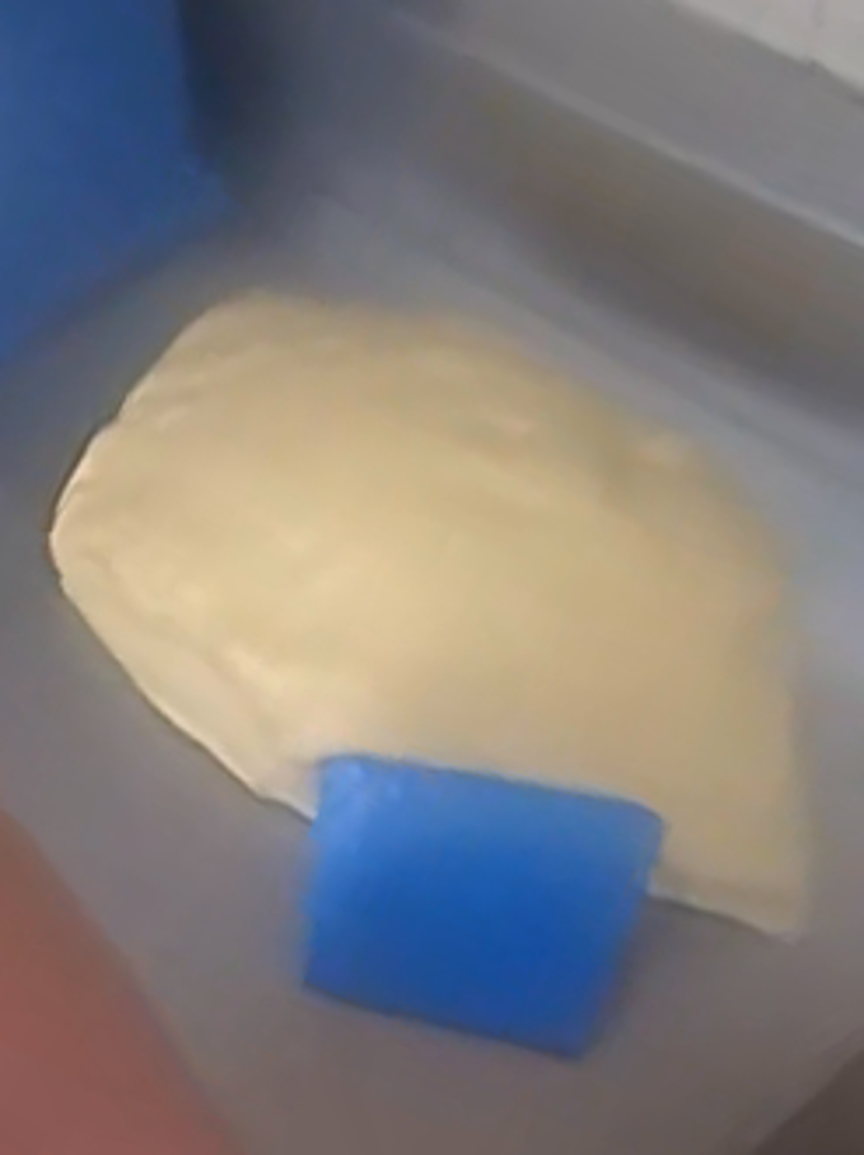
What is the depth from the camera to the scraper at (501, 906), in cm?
74.8
